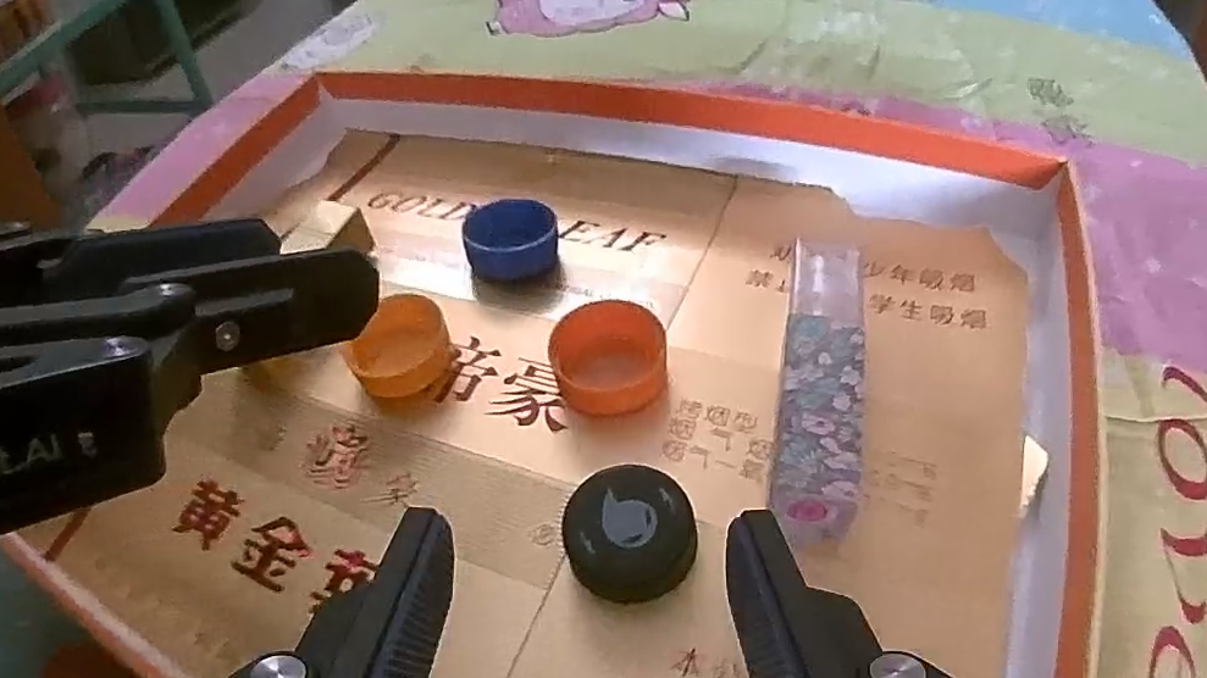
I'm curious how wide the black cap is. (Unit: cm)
2.8
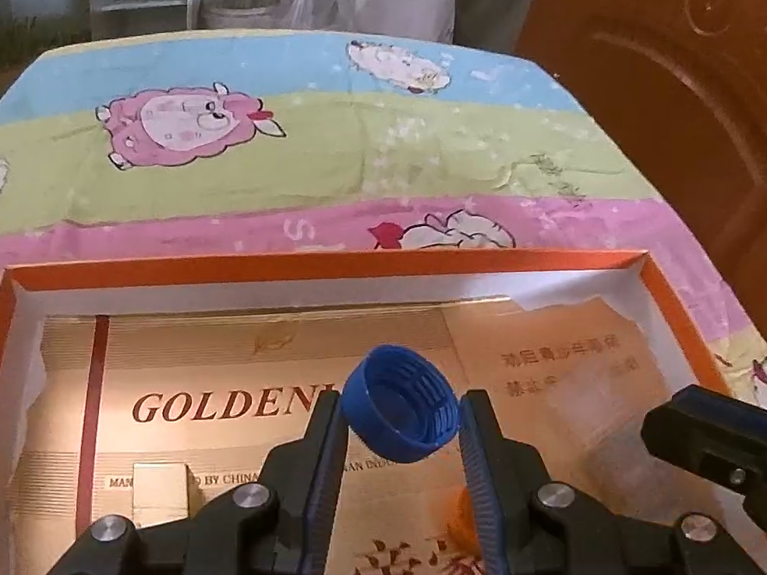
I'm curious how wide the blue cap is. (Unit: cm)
2.9
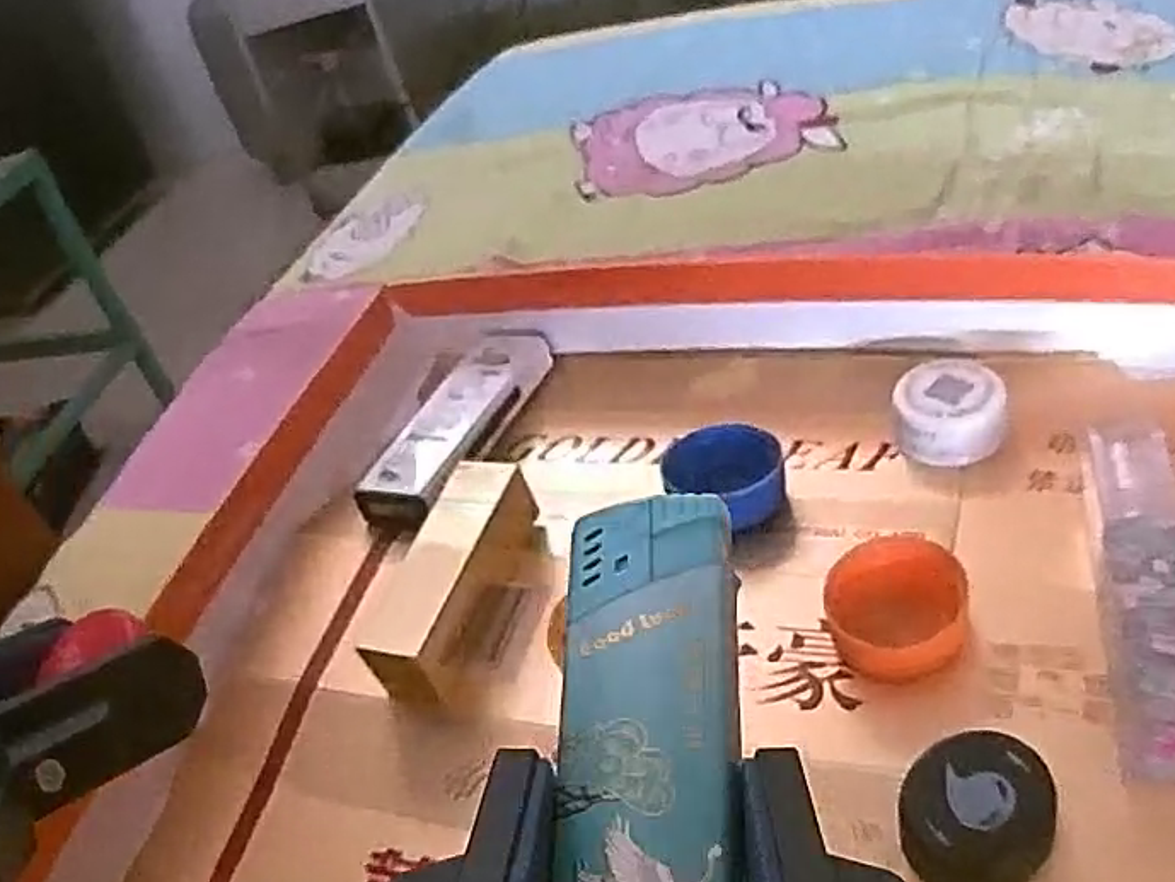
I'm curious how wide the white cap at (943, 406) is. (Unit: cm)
2.8
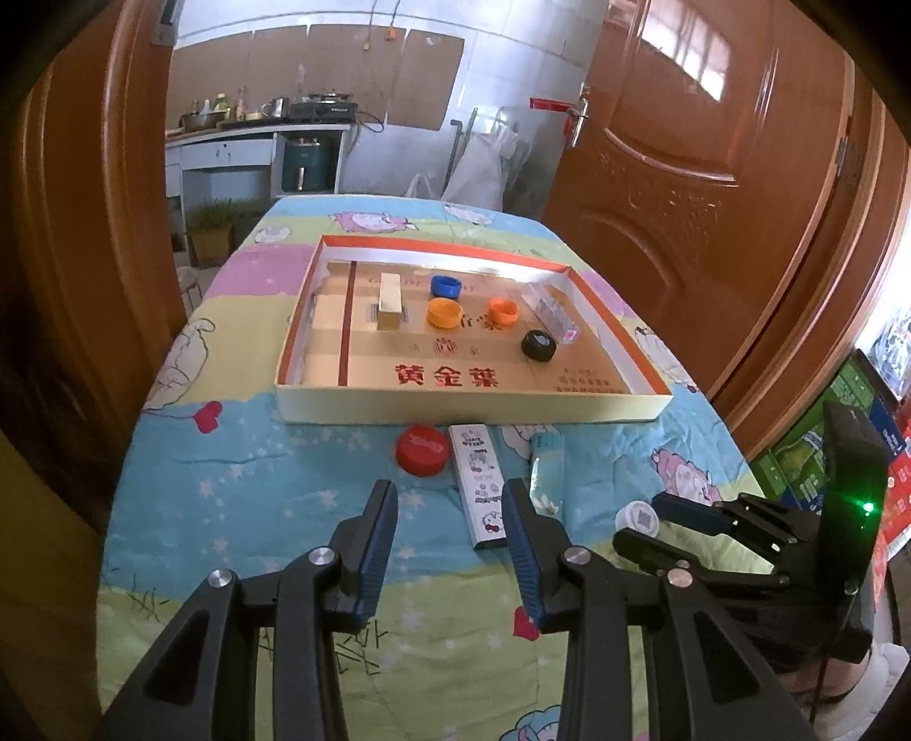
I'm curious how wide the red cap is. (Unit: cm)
3.0
